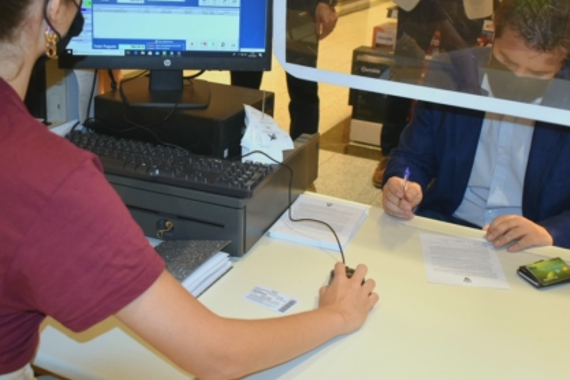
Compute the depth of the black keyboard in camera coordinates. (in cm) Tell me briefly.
Roughly 212 centimetres from the viewpoint.

